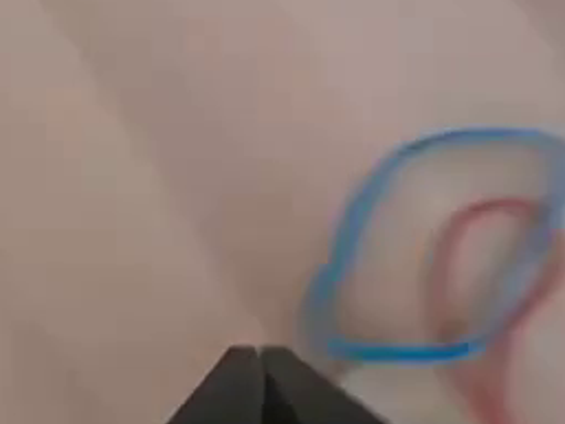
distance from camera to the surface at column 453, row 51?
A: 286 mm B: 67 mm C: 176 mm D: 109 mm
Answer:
C
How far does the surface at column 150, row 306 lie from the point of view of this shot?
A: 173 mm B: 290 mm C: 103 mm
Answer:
A
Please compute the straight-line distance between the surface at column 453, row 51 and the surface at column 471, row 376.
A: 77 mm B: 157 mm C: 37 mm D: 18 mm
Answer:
A
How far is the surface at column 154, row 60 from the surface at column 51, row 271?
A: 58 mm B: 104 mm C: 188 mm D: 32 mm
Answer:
A
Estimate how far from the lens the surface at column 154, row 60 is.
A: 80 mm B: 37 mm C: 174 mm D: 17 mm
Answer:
C
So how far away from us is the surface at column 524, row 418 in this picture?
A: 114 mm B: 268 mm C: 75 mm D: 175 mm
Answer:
D
